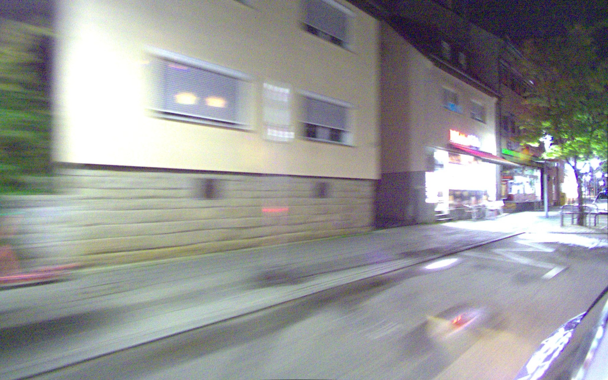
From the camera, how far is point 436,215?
13.7 m

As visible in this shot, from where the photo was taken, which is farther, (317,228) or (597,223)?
(597,223)

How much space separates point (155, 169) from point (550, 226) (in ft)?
46.4

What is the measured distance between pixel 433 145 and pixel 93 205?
12502mm

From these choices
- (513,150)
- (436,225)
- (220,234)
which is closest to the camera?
(220,234)

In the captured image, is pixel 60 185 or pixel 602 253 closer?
pixel 60 185

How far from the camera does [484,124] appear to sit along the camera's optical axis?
1732cm

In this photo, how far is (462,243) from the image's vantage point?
831 centimetres

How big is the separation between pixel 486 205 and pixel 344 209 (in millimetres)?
11117

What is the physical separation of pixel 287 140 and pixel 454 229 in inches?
272

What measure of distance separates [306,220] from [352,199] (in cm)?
208

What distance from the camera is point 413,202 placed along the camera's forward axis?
45.3 ft

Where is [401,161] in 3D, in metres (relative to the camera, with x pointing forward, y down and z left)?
(14.22, -1.09, -4.60)

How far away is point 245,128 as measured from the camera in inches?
293

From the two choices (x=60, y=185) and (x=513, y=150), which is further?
(x=513, y=150)

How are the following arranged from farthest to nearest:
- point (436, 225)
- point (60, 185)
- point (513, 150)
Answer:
point (513, 150)
point (436, 225)
point (60, 185)

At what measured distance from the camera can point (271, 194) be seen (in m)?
8.06

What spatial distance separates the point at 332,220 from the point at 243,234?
3.06 metres

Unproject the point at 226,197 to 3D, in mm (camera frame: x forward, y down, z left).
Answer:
(7239, 250, 1690)

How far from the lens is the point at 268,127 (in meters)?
7.99

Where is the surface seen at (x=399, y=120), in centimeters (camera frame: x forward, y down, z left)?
(1434, -289, -456)

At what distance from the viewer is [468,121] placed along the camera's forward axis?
15991mm

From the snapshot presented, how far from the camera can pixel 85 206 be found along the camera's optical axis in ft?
18.1
